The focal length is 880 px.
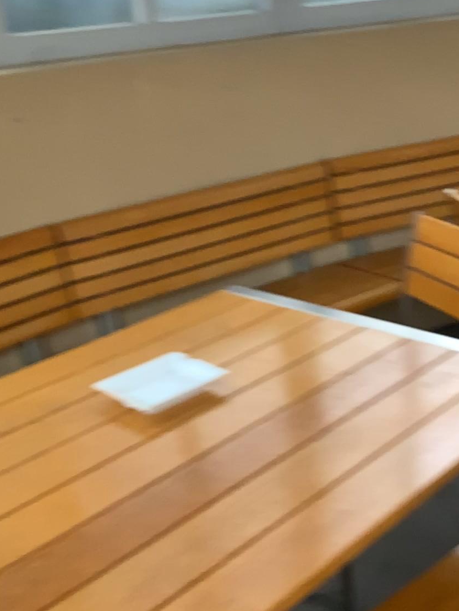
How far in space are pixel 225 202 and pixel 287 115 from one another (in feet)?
1.44

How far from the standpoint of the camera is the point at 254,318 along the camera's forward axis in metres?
1.97

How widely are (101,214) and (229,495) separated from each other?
1.66 metres

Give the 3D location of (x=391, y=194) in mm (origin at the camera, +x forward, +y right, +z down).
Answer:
(3453, 636, -439)

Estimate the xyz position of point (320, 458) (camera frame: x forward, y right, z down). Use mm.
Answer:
(1403, 144, 241)

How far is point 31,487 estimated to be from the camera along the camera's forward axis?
4.58 ft

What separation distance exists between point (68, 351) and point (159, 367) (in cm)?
28

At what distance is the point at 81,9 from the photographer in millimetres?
2853

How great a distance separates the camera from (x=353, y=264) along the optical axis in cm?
325

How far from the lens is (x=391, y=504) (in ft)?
4.26

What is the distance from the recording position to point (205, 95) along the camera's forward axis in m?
3.02

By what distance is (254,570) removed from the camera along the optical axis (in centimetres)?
117

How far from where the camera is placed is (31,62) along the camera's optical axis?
2696 millimetres

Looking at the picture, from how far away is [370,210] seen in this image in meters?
3.42

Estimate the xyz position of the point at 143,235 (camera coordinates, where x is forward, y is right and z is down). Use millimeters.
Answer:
(2904, -282, -229)
